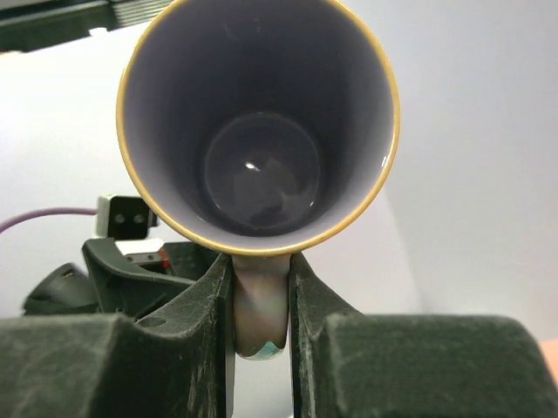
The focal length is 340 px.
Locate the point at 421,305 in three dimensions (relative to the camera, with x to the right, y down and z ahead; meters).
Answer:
(0.400, 0.268, 0.972)

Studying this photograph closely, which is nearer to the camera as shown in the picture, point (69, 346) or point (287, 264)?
point (69, 346)

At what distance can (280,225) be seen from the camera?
171 mm

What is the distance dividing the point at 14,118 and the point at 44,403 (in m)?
0.763

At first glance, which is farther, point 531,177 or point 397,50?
point 397,50

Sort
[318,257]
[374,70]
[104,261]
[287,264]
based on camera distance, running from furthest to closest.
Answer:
[318,257] → [104,261] → [287,264] → [374,70]

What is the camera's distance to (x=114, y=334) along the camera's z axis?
38 mm

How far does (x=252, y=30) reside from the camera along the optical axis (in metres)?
0.113

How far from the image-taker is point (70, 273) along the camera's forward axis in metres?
0.323

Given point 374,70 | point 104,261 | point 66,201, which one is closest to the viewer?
point 374,70

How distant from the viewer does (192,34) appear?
11.0cm

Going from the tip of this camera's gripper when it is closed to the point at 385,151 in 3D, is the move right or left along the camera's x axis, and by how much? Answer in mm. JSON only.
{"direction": "right", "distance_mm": 37}

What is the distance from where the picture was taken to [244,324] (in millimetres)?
126

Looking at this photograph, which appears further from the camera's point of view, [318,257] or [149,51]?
[318,257]

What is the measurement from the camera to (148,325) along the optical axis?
0.071 meters

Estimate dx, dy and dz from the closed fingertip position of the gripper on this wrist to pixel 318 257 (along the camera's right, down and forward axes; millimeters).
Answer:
(97, 94, 695)

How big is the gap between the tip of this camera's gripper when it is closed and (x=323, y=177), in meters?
0.049

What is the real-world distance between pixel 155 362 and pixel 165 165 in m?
0.094

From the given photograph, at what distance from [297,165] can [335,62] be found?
0.212 feet

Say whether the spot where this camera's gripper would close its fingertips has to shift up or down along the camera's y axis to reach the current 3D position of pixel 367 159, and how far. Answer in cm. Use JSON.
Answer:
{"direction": "up", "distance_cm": 3.7}

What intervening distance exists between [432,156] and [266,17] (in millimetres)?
683

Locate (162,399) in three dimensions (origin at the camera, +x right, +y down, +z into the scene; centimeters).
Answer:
(-1.8, 2.9, 5.2)

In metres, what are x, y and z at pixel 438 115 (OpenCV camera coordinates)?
(0.302, -0.185, 0.652)

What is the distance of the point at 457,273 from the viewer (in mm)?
785

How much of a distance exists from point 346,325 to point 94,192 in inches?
28.75

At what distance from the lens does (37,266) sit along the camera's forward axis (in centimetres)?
64.1

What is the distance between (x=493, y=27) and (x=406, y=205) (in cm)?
43.7
